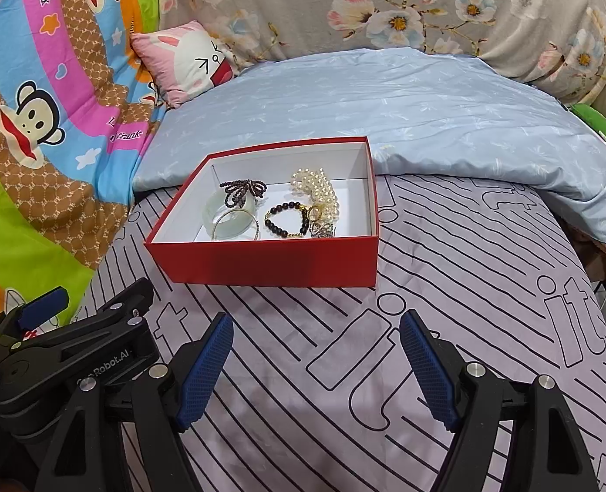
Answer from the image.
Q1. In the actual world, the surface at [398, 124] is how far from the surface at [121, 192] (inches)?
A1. 20.4

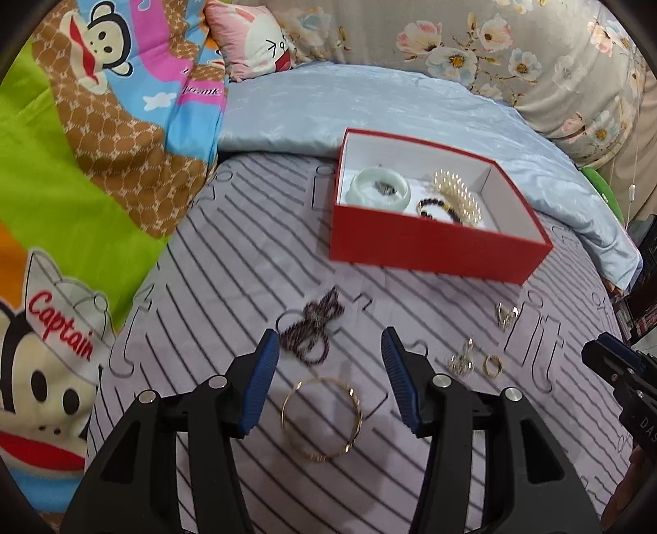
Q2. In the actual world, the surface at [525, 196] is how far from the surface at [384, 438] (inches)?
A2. 16.6

